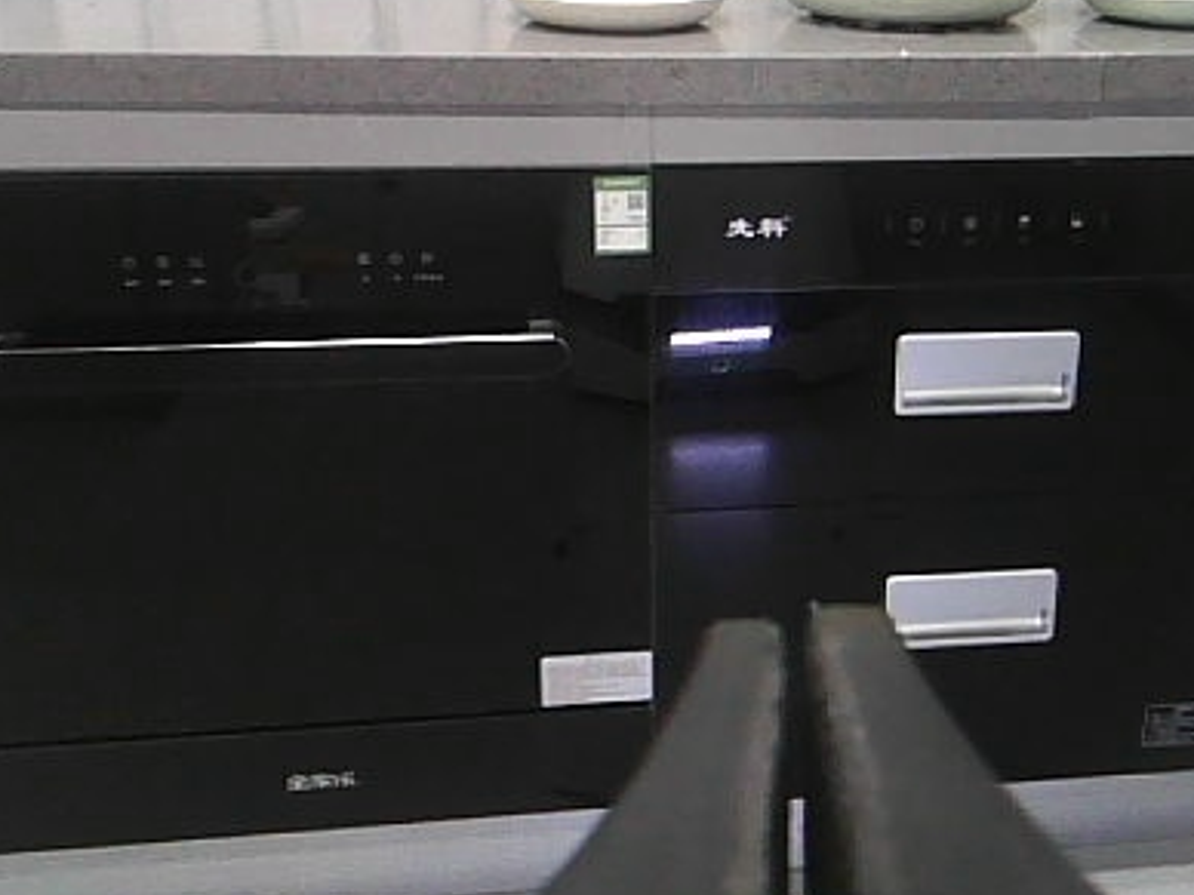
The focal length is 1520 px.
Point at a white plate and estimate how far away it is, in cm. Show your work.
Pixel: (620, 10)
Edges: (512, 1), (721, 1)
Size in pixels = 721 - 512 = 209 px
Actual size: about 17.6 cm
Distance from the camera = focal length * actual size / size in pixels = 1520 * 17.6 / 209 = 128.0 cm
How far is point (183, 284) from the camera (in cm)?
120.7
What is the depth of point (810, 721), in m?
0.104
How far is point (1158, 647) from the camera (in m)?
1.469
